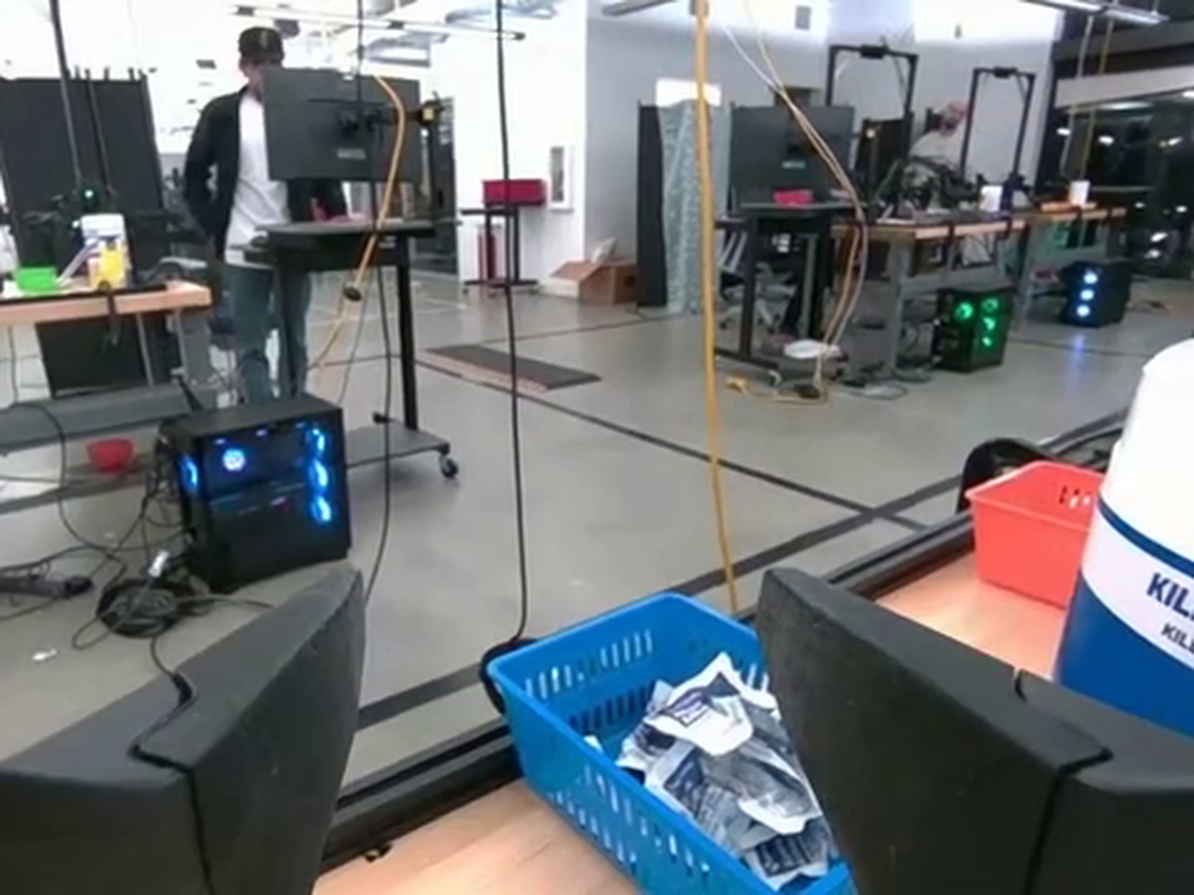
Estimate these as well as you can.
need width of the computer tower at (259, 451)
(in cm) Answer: 44.6 centimeters
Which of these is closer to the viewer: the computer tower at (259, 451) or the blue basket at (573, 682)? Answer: The blue basket
